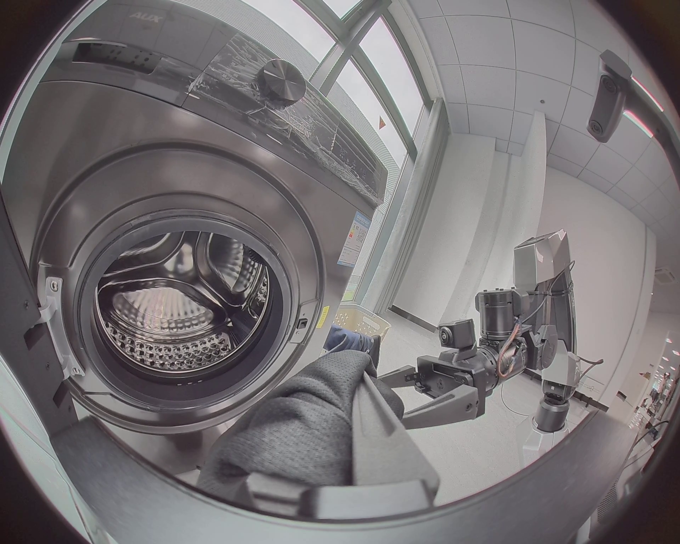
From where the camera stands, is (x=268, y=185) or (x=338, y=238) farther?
(x=338, y=238)

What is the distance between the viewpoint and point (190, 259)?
38.6 centimetres

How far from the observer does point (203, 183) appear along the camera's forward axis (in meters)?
0.155

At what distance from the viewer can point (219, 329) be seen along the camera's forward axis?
1.656 ft

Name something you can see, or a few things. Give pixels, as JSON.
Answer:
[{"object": "tiled ceiling", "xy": [511, 64]}]

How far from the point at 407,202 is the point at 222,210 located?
1975mm

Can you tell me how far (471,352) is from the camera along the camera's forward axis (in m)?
0.167

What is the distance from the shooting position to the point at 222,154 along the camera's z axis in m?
0.153

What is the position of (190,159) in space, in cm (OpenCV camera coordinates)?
(-14.8, -11.2, 13.3)

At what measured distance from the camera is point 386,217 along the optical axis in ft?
6.694

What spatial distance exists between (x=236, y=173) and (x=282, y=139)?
2.74 inches

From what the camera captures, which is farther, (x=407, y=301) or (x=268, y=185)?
(x=407, y=301)

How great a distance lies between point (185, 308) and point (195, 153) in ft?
1.498

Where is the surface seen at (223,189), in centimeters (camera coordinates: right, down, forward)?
(-12.9, -9.2, 17.4)

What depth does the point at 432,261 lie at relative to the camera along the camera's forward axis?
2213mm

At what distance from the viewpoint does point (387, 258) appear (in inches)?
76.45

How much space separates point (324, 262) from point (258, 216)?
0.494 ft

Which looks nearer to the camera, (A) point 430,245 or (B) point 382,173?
(B) point 382,173
